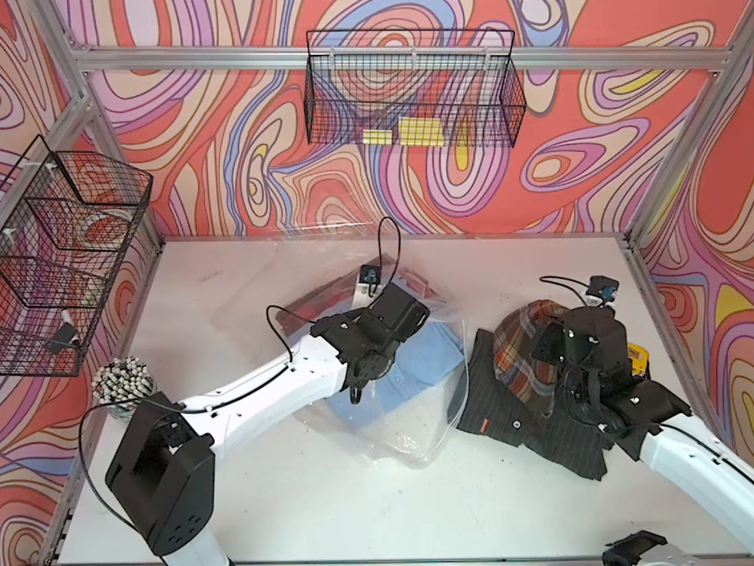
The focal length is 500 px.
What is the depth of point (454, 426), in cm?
89.1
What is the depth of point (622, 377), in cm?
60.6
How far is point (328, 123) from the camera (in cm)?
105.6
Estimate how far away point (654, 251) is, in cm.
120.6
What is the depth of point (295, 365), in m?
0.542
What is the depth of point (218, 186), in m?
1.157
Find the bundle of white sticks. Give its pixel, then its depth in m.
(119, 380), 0.774 m
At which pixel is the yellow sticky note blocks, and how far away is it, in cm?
(412, 133), 84.7 cm
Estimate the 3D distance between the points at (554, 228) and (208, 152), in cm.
84.7
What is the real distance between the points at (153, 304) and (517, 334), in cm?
78.9
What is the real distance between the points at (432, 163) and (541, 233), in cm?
35.9
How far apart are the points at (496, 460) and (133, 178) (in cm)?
80.1
